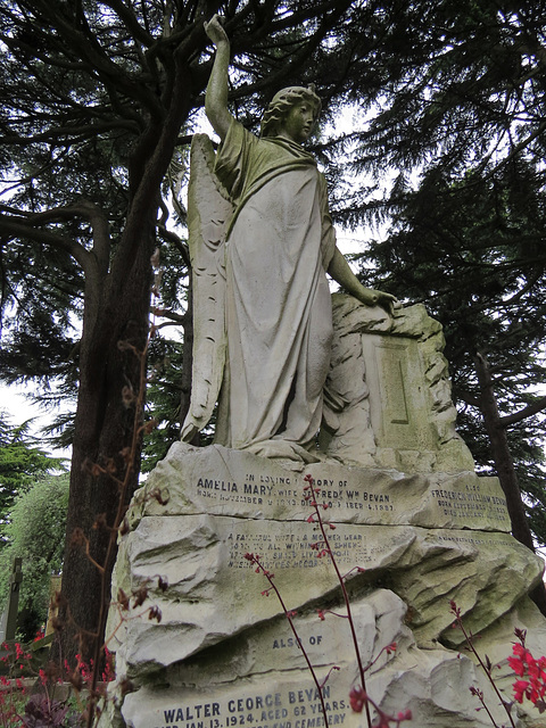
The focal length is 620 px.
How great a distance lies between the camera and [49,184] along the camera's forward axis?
912 cm

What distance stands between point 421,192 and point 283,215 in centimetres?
513

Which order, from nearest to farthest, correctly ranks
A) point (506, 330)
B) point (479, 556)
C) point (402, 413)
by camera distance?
1. point (479, 556)
2. point (402, 413)
3. point (506, 330)

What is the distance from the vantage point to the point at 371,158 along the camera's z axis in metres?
9.19

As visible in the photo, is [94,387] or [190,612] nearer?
[190,612]

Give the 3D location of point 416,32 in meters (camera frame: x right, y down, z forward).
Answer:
(1.79, -4.11, 7.75)

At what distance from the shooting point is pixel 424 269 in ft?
31.8

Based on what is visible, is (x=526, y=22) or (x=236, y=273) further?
(x=526, y=22)

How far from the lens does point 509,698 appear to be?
3027 mm

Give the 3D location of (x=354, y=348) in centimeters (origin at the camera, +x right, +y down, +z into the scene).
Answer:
(56, -11, 428)

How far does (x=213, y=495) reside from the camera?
291cm

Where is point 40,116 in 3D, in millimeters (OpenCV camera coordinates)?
(-3066, -3261, 8234)

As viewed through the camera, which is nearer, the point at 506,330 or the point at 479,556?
the point at 479,556

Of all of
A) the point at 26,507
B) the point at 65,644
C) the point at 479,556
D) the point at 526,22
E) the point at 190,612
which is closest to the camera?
the point at 190,612

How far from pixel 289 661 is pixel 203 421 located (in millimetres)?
1364

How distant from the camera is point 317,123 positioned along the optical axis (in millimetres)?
9320

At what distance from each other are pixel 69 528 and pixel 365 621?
12.8 feet

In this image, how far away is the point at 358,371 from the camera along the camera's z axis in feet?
13.7

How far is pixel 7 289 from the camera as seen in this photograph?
908 centimetres

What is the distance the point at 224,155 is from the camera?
4.15 m

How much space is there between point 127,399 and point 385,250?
8667 millimetres

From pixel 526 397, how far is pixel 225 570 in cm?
1254

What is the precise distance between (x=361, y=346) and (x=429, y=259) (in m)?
5.16
